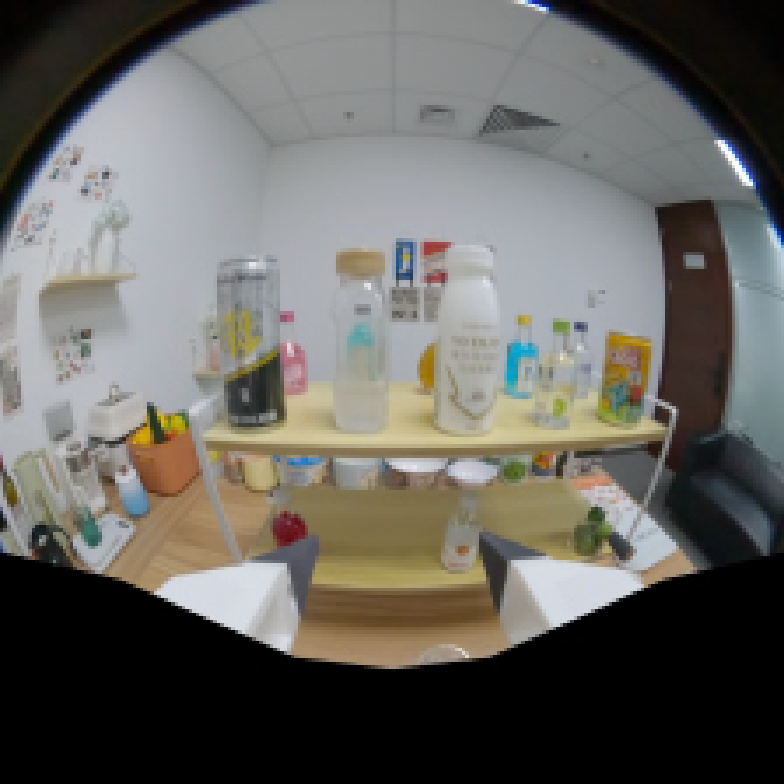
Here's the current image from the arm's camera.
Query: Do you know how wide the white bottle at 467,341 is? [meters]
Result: 0.052 m
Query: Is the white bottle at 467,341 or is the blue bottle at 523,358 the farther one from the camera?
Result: the blue bottle
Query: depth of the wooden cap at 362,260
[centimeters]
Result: 21.4 cm
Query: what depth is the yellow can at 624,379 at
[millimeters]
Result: 233 mm
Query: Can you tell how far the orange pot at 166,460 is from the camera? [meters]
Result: 0.579 m
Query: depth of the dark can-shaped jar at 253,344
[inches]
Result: 8.7 in
